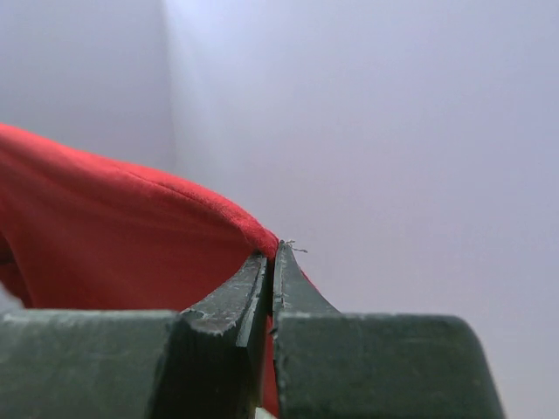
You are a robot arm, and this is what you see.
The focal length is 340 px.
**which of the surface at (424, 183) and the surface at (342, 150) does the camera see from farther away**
The surface at (342, 150).

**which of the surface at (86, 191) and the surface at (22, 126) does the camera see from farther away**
The surface at (22, 126).

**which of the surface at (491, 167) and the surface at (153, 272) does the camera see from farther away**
The surface at (491, 167).

